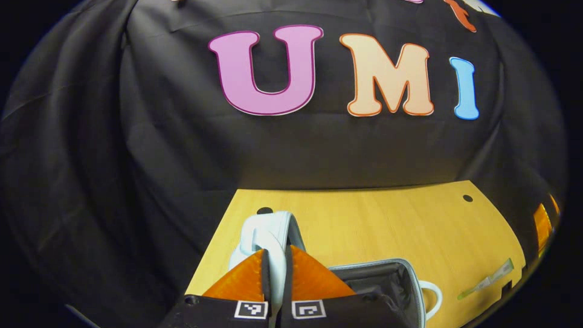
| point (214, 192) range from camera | 0.75 m |
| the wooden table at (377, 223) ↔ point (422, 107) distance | 0.46 m |
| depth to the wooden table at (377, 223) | 0.54 m |
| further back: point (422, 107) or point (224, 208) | point (224, 208) |
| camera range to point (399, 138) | 0.58 m |
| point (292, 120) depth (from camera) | 0.57 m |
